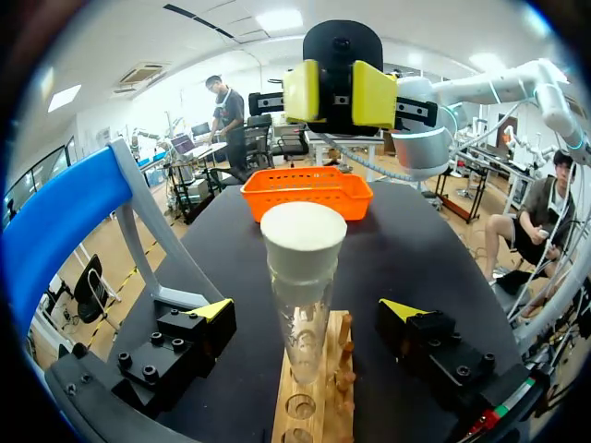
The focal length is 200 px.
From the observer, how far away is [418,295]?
0.876ft

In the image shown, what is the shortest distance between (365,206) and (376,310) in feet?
0.790

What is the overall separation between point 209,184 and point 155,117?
377.8 centimetres

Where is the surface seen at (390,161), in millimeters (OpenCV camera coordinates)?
(1798, -1460, 3686)

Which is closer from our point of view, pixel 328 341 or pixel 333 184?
pixel 328 341

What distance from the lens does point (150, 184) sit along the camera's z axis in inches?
142.76

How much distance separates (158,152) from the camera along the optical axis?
234.0cm

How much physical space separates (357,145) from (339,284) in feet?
5.291

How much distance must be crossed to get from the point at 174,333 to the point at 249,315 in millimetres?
221

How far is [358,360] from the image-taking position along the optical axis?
0.652ft

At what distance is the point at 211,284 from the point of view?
0.798ft

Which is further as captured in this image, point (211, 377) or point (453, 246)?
point (453, 246)

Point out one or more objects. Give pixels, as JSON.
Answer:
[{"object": "cream stopper", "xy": [304, 242]}]

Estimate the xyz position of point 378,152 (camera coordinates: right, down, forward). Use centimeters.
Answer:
(174.8, -187.3, 419.4)

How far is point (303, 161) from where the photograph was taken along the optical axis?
3.297 m

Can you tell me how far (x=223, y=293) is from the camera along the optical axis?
0.297m

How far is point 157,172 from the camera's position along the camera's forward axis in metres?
3.569

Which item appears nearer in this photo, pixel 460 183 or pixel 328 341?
pixel 328 341
